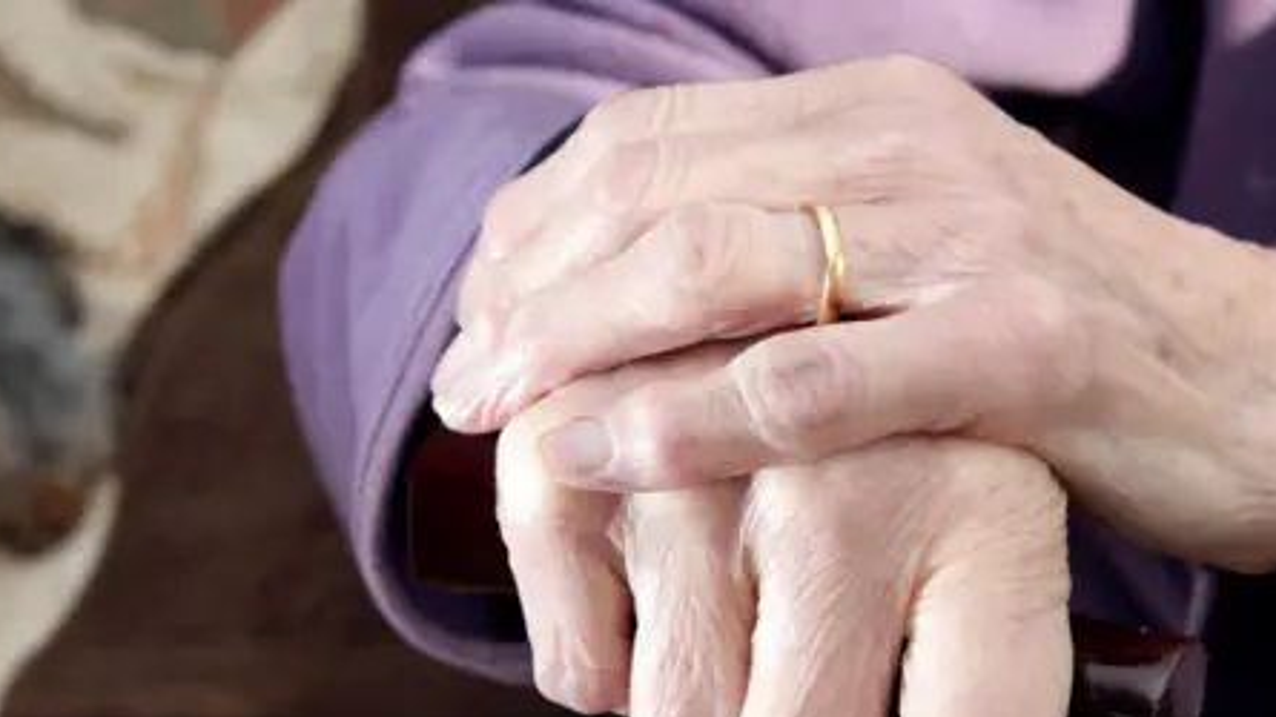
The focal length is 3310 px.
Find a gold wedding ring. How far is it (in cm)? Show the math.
Position in the image: (832, 265)
Edges: (824, 205), (832, 322)
Size in the image = sqrt((832 - 824)^2 + (322 - 205)^2) = 117 px
Actual size ≈ 1.8 cm
Depth = focal length * actual size / size in the image = 3310 * 1.8 / 117 = 50.9 cm
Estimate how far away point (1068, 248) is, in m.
0.52
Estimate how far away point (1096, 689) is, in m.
0.51
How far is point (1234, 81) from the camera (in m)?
0.64
